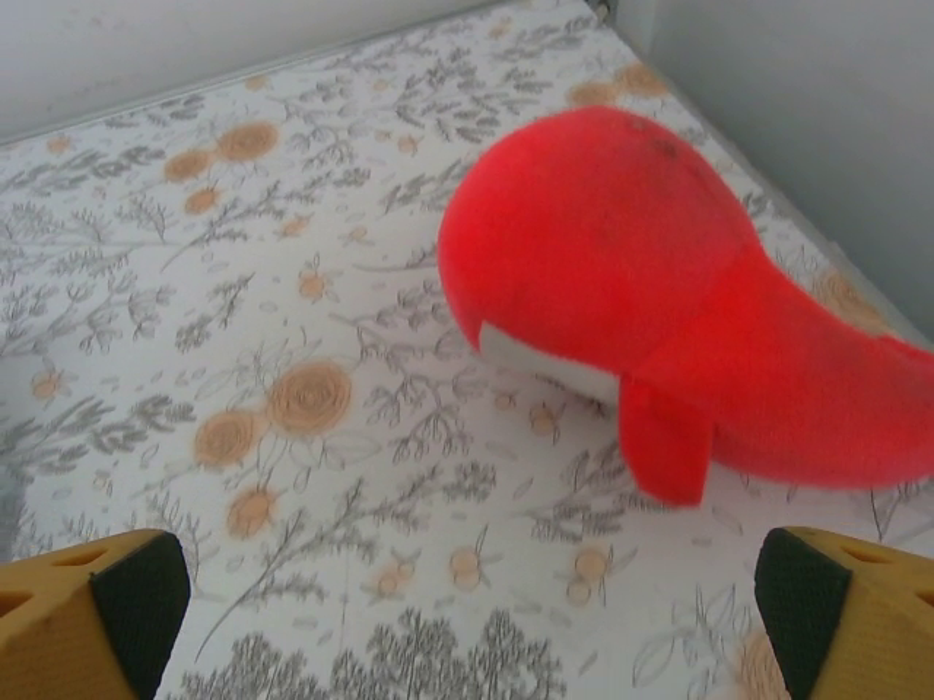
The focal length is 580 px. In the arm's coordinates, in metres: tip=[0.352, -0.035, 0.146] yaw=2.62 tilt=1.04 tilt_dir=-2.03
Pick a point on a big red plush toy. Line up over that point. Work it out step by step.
Big red plush toy: at (607, 270)
Spot straight below the gripper: (515, 648)
Error right in the picture: about 0.040 m
Error up in the picture: about 0.103 m
Picture right, in the arm's axes = (cos(yaw), sin(yaw)) = (cos(2.62), sin(2.62)) = (-0.867, 0.498)
Picture up, in the arm's axes = (-sin(yaw), cos(yaw)) = (-0.498, -0.867)
Move = error right * picture right + error up * picture up = 0.040 * (-0.867, 0.498) + 0.103 * (-0.498, -0.867) = (-0.086, -0.069) m
Target = tip + move = (0.352, -0.035) + (-0.086, -0.069) = (0.266, -0.104) m
Length of the move = sqrt((-0.086)^2 + (-0.069)^2) = 0.110 m
Lined up already (within 0.02 m)? 0.110 >= 0.02, so no
